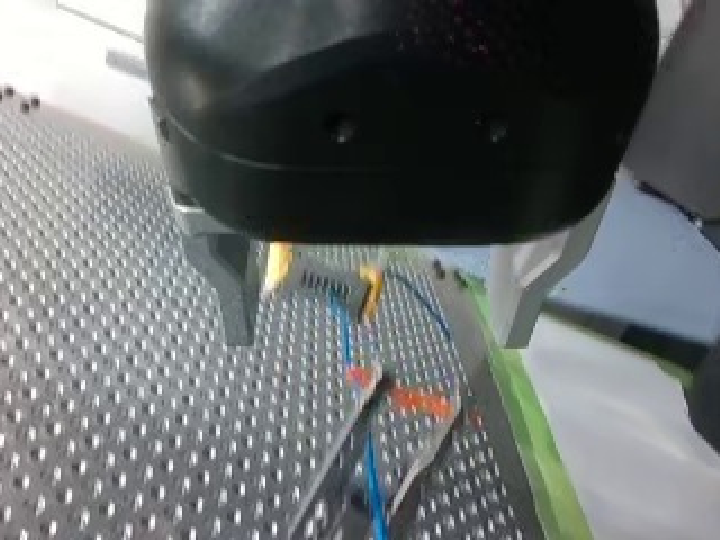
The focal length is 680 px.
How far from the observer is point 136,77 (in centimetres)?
117.3

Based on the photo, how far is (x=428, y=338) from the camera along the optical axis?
64.5 centimetres

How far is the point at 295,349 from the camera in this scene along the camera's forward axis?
0.52 metres

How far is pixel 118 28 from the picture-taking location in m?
1.13

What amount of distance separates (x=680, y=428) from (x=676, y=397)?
0.259 feet

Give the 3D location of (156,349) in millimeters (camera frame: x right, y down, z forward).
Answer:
(-133, 52, 440)

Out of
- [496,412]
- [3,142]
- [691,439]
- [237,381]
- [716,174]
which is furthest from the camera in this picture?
[716,174]

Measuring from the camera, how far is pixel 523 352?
721 millimetres

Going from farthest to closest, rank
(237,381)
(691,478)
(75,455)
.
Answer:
1. (691,478)
2. (237,381)
3. (75,455)

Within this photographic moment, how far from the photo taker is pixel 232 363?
1.535 ft

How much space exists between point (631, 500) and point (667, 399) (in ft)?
1.02

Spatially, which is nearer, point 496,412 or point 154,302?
point 154,302

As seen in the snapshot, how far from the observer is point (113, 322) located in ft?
1.46

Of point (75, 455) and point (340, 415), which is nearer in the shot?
point (75, 455)

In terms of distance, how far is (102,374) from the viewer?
0.39m

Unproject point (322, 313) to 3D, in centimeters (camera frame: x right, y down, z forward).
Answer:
(-3.2, 3.8, 59.5)

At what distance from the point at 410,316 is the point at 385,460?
0.25 metres

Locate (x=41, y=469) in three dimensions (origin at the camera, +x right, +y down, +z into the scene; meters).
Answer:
(-0.151, 0.094, 0.316)

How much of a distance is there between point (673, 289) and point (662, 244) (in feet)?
0.53

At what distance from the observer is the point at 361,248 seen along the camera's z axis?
0.80m

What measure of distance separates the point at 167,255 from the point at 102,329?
0.14 m

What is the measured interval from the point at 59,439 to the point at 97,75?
968mm
